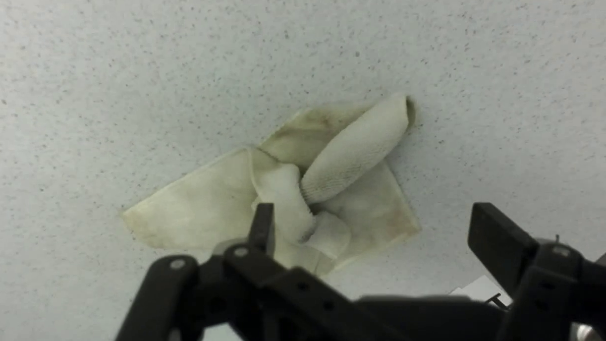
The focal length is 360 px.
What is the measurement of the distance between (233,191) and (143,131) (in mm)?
79

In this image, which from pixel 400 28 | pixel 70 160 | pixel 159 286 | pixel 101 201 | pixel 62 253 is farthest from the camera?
pixel 62 253

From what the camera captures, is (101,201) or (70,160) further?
(101,201)

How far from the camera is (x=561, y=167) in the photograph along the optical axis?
0.317 m

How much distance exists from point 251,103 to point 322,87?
0.166 ft

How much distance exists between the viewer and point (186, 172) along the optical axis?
27.6 cm

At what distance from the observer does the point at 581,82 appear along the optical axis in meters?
0.276

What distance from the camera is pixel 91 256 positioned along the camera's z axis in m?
0.306

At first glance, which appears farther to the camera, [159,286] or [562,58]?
[562,58]

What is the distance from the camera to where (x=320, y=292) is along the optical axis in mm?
90

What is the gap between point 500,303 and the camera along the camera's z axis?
1.338 ft

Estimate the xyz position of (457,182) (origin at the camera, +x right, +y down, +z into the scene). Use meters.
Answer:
(0.132, 0.010, 0.311)

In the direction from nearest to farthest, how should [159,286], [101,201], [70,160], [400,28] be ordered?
[159,286]
[400,28]
[70,160]
[101,201]

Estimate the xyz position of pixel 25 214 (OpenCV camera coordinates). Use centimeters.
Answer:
(-21.3, 3.4, 27.8)

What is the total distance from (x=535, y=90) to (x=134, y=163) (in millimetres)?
304

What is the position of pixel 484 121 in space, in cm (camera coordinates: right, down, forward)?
(14.1, -3.8, 28.3)

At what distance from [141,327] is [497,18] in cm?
26.9

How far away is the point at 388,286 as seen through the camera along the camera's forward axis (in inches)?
14.62

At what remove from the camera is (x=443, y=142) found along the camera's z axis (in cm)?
28.9

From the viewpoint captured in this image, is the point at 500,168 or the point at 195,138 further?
the point at 500,168

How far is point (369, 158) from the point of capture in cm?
26.3

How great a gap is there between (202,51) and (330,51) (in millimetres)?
84

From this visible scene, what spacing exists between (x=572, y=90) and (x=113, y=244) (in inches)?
15.10
